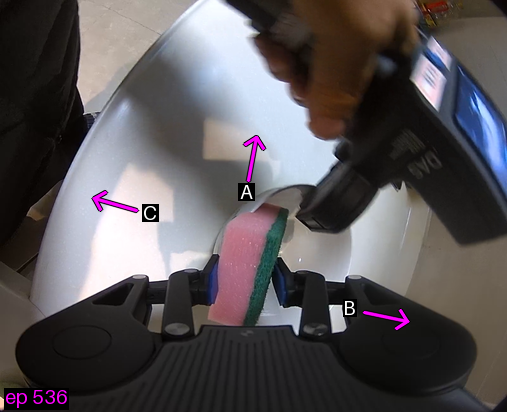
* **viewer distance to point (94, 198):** 0.192 metres
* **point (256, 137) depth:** 0.272 metres
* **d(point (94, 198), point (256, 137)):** 0.190 metres
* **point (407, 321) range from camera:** 0.050 metres
